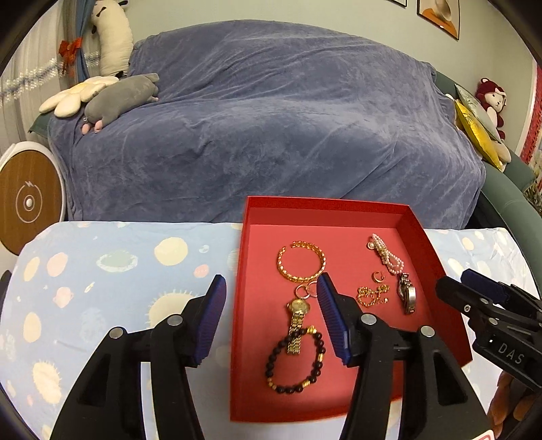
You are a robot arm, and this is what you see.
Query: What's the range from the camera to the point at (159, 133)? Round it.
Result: 0.61 m.
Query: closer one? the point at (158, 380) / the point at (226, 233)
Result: The point at (158, 380).
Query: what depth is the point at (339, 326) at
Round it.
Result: 0.08 m.
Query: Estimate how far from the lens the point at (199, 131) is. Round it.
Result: 0.62 m.
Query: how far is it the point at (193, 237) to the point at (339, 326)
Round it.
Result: 0.24 m.
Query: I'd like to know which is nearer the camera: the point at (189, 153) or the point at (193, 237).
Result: The point at (193, 237).
